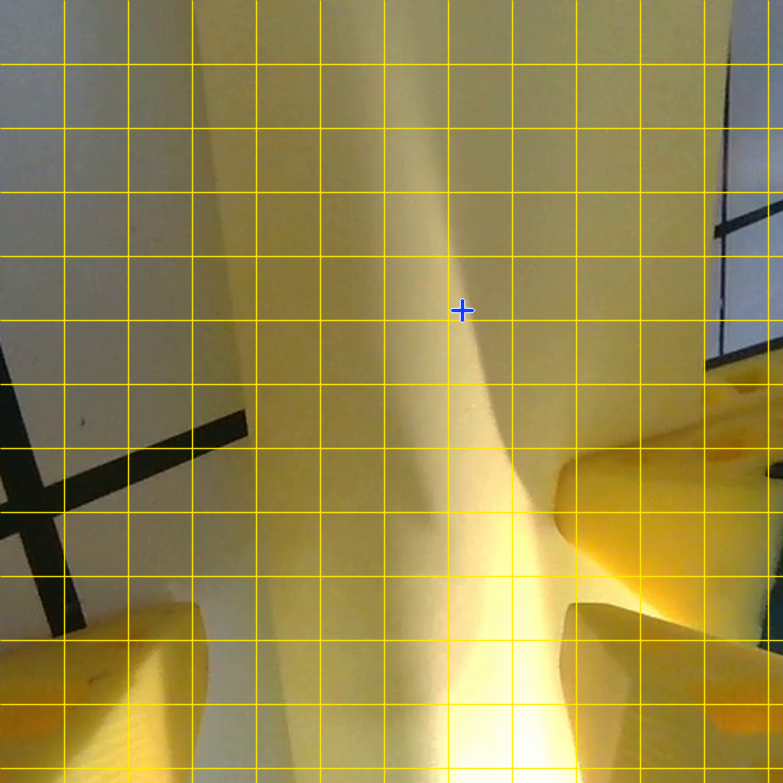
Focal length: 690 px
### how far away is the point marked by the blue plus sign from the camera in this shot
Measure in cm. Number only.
10.5

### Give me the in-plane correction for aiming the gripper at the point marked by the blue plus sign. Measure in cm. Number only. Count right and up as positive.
1.2, 3.6

